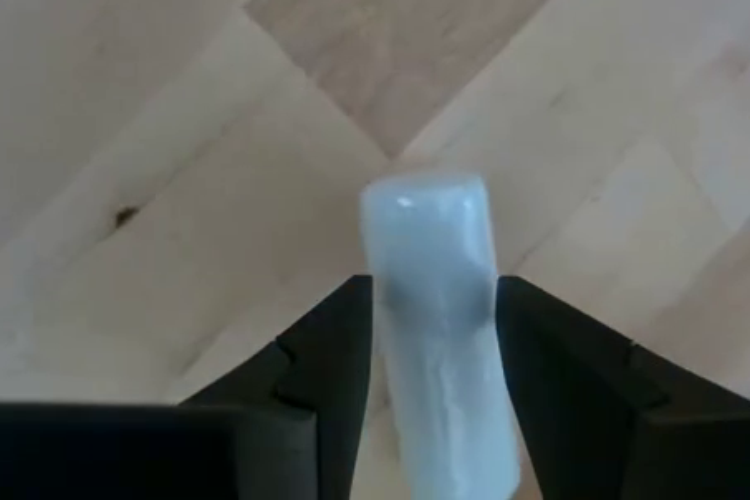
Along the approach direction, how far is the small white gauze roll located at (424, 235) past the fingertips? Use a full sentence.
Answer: The remaining forward travel before the fingers are even with the small white gauze roll located at (424, 235) is 0.9 cm.
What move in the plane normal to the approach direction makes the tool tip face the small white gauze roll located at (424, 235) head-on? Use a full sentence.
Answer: Before approaching the small white gauze roll located at (424, 235), the arm must first move 0.2 cm to the left and 1.0 cm up.
